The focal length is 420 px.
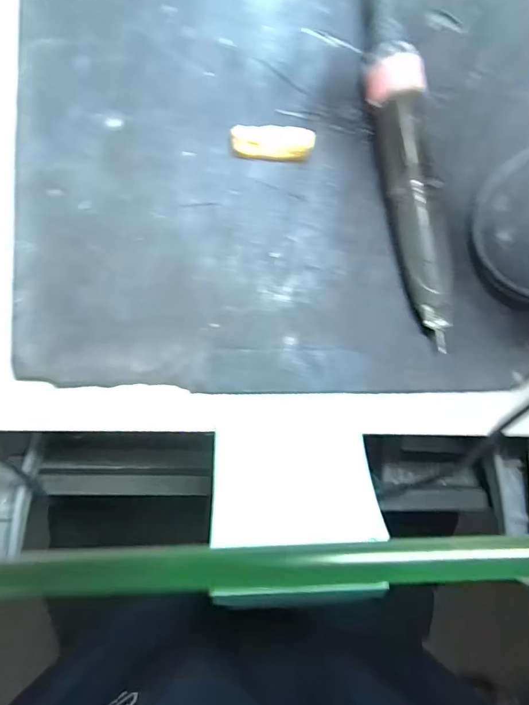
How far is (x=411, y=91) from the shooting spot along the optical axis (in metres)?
0.213

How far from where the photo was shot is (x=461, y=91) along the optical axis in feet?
0.770

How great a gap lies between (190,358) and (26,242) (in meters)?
0.108

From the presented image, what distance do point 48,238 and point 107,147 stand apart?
5.9 centimetres

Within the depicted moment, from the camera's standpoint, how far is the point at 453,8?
234 mm

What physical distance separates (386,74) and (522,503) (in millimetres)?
326

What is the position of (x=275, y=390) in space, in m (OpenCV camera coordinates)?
(0.006, 0.021, 0.242)

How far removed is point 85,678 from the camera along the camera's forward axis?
0.796 ft

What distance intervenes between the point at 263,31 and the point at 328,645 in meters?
0.360

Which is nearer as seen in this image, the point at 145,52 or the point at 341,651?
the point at 145,52

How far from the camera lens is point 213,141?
0.756 ft

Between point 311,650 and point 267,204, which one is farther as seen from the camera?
point 311,650

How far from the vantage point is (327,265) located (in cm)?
23.7

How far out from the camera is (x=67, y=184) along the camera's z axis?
0.226 meters

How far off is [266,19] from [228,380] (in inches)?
8.05

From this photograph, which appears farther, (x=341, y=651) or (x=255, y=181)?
(x=341, y=651)

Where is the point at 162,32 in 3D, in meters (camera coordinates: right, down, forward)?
(-0.056, -0.176, 0.224)

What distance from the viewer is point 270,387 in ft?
0.793

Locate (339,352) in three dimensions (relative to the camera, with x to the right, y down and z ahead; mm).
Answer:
(43, 0, 240)

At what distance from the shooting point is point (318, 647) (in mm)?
264

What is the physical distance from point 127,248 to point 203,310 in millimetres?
53
